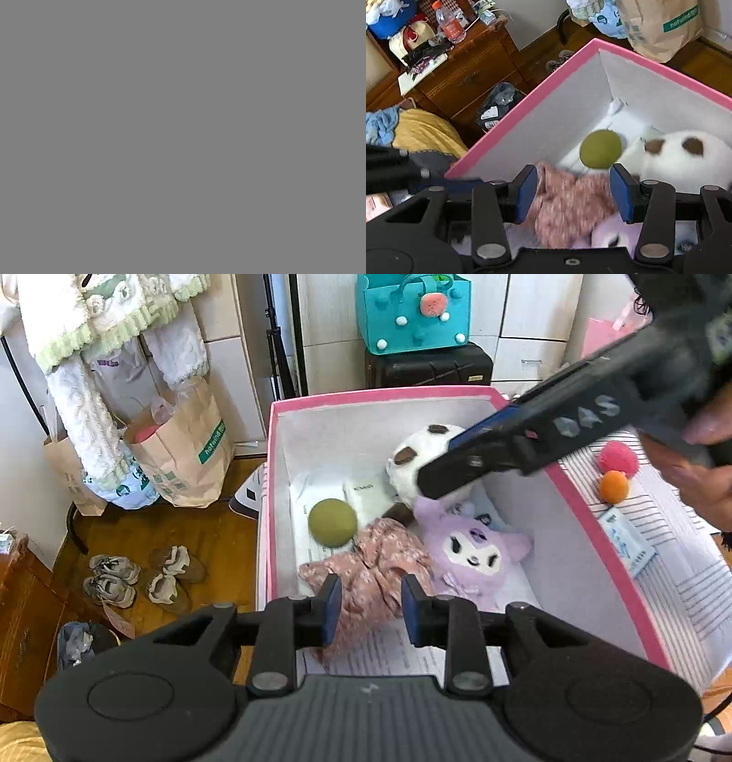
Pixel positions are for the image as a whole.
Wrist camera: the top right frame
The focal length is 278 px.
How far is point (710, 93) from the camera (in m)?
0.187
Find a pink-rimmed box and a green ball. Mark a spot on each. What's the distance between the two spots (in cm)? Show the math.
Pink-rimmed box: at (517, 112), depth ~ 24.1 cm
Green ball: at (600, 148), depth ~ 29.7 cm
Gap across the image ~ 8.9 cm
Depth gap = 29.7 - 24.1 = 5.6 cm
Straight-line distance = sqrt(gap across the image**2 + depth gap**2) = sqrt(8.9**2 + 5.6**2) = 10.5 cm
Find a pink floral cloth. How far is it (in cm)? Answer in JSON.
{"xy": [567, 204], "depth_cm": 21.8}
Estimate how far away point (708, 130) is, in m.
0.213
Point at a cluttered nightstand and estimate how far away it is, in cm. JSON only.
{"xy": [464, 70], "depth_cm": 95.0}
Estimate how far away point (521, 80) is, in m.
1.108
